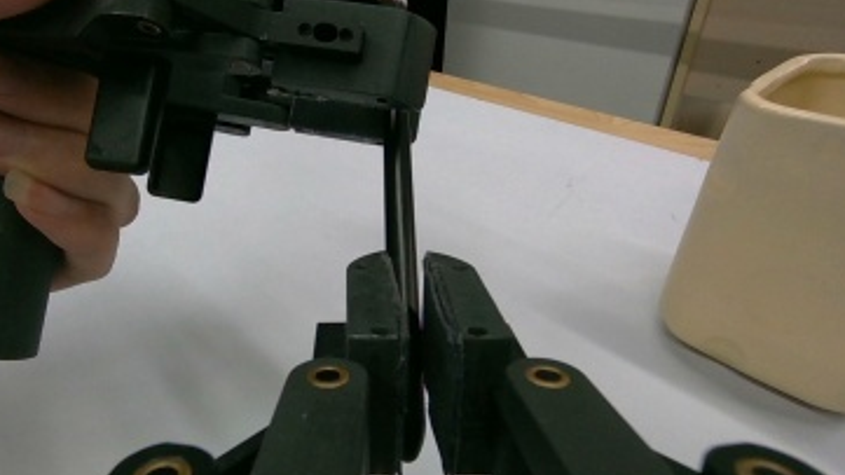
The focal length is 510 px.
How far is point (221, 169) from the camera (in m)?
0.404
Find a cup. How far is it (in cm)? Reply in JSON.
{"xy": [761, 293], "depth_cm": 18.7}
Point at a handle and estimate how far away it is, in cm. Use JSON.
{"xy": [10, 258], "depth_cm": 14.7}
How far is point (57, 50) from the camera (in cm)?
12.4
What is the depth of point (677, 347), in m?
0.228
